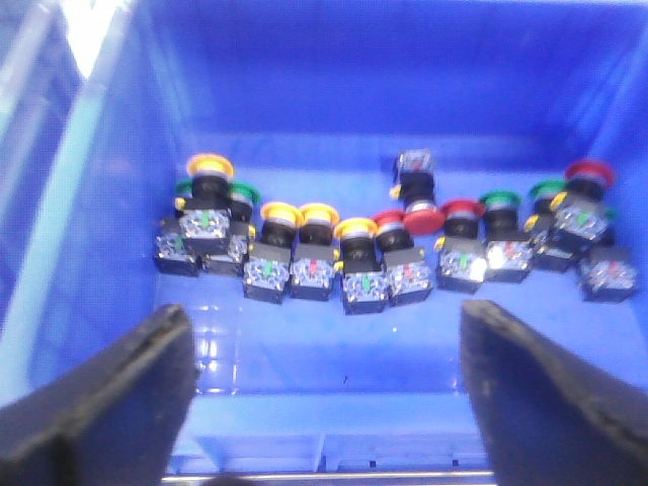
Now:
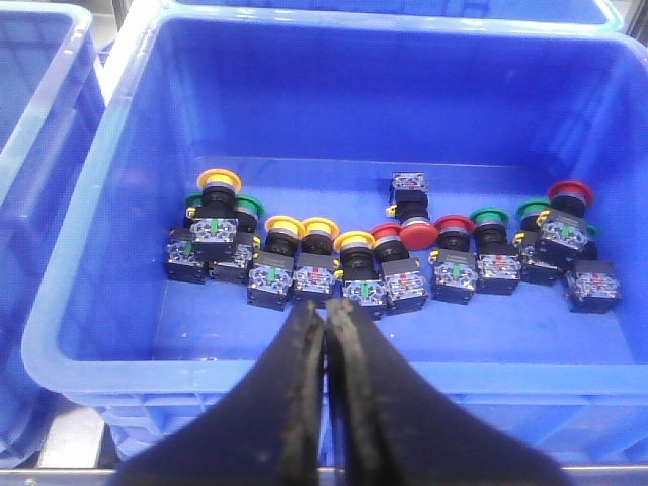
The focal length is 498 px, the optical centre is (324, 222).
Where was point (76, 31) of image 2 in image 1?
[43, 6]
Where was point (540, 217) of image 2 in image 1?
[554, 201]
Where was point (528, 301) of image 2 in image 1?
[538, 290]
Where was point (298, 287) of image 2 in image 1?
[295, 281]
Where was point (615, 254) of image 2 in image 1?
[634, 241]
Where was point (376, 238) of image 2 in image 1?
[378, 225]
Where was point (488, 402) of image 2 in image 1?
hidden
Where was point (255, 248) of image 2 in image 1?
[251, 239]
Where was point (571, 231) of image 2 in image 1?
[587, 218]
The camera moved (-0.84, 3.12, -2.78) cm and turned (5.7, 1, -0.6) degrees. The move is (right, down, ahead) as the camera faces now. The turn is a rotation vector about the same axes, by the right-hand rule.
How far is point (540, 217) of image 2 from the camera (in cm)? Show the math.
In image 1: (554, 201)
Lens distortion: small
Without the rotation = (554, 201) rotated by (-5.7, -1, 0.6) degrees = (544, 253)
Shift in y = 253 − 217 = 36 px
Pixels from centre = 253 − 222 = 31 px
Depth = (focal length × move down − pixels from centre × move ahead) ÷ shift = (498 × 3.12 − 31 × (-2.78)) ÷ 36 = (1553.76 − (-86.18)) ÷ 36 = 1639.94 ÷ 36 = 45.6 cm
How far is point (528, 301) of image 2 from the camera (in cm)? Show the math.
In image 1: (538, 290)
Lens distortion: small
Without the rotation = (538, 290) rotated by (-5.7, -1, 0.6) degrees = (531, 343)
Shift in y = 343 − 301 = 42 px
Pixels from centre = 343 − 222 = 121 px
Depth = (focal length × move down − pixels from centre × move ahead) ÷ shift = (498 × 3.12 − 121 × (-2.78)) ÷ 42 = (1553.76 − (-336.38)) ÷ 42 = 1890.14 ÷ 42 = 45.0 cm
